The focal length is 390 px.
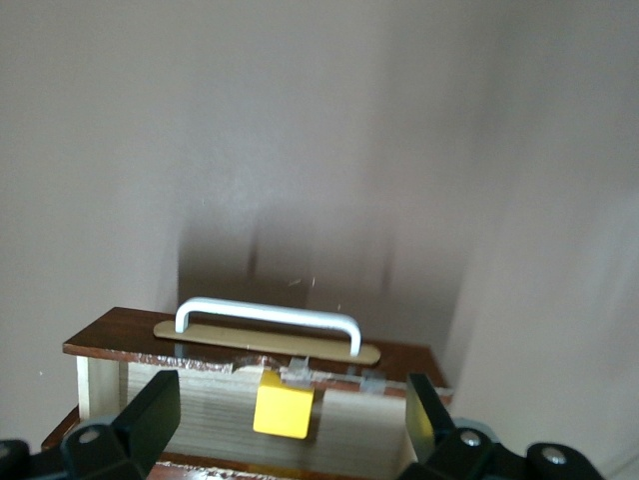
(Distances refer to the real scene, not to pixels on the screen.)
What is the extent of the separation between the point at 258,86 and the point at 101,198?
0.793 ft

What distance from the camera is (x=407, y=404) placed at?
5.67 inches

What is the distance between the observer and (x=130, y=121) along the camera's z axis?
45.1cm

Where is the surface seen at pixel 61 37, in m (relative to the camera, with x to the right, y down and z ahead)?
(-0.292, -0.228, 0.429)

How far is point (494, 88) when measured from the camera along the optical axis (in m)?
0.420

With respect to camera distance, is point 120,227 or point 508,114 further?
point 120,227

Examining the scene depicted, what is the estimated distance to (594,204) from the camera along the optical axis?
451mm

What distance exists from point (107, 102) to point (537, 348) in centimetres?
62.1

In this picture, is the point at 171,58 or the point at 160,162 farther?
the point at 160,162

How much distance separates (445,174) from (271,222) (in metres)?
0.216

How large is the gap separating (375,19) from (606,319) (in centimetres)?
46.5

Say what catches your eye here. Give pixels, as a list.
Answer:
- handle (267,318)

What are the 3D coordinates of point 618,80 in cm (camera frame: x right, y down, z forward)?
(31.9, -17.3, 41.1)

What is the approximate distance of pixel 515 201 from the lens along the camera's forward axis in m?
0.455

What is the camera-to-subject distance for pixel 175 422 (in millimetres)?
146

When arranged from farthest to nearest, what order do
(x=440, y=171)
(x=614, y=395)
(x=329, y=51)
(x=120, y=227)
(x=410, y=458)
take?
(x=614, y=395), (x=120, y=227), (x=440, y=171), (x=329, y=51), (x=410, y=458)

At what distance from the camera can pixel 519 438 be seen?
554 millimetres

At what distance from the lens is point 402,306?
1.650 feet
